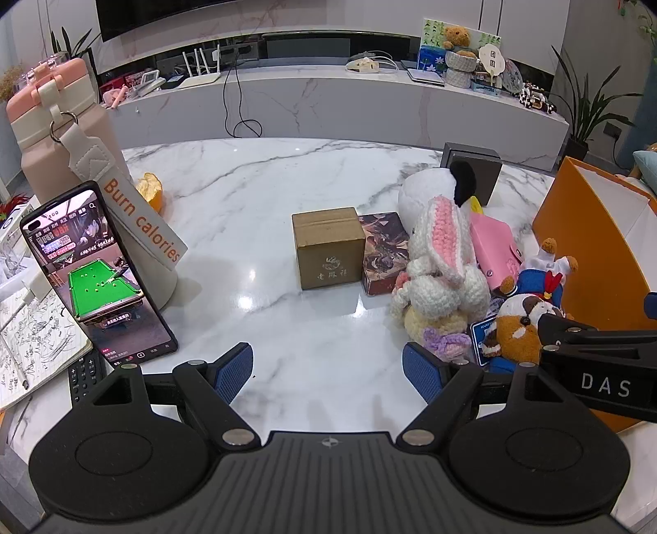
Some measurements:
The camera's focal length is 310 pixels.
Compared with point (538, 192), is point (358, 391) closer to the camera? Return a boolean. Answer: true
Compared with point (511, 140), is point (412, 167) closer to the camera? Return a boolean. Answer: true
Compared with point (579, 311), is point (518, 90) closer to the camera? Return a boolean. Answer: false
